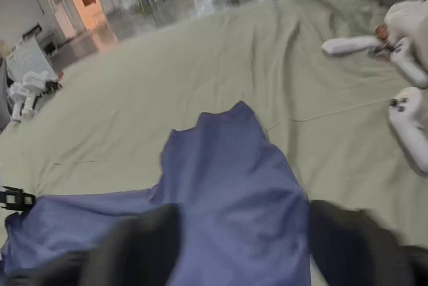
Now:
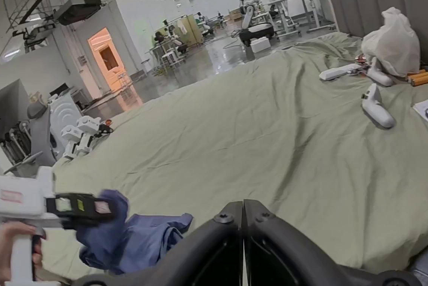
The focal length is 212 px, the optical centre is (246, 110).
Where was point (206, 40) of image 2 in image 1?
out of view
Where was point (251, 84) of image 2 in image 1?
[224, 42]
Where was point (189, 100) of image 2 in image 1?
[143, 54]
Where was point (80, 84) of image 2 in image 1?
[54, 24]
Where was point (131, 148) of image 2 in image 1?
[65, 122]
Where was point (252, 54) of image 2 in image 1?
out of view
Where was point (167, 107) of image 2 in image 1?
[118, 62]
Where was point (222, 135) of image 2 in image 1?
[166, 126]
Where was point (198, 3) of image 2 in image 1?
out of view
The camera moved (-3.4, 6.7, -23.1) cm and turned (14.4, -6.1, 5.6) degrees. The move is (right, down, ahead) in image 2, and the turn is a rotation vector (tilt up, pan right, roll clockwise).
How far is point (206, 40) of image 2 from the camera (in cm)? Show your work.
In image 1: out of view, so can't triangulate
Estimated depth ≈ 705.1 cm
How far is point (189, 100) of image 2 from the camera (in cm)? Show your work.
In image 1: (143, 54)
Lens distortion: too large to triangulate
Estimated depth ≈ 100.5 cm
